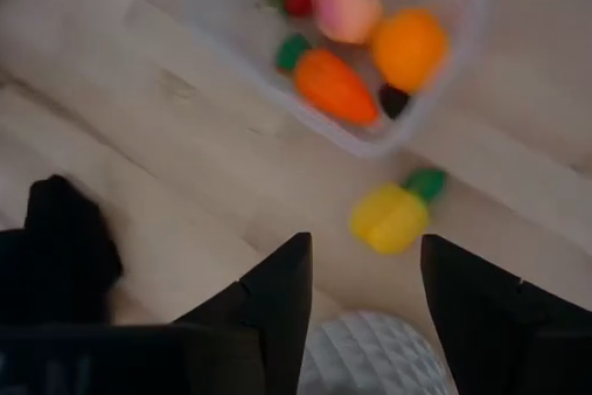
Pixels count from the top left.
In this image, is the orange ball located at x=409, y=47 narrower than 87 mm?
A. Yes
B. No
A

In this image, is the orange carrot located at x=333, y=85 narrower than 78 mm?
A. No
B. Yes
B

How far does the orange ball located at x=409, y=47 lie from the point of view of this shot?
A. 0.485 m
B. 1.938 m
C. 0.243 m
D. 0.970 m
C

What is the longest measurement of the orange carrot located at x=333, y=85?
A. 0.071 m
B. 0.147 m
A

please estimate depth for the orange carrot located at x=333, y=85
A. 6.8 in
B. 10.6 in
B

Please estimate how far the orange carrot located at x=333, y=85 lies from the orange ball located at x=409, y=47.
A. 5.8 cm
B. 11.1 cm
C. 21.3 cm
A

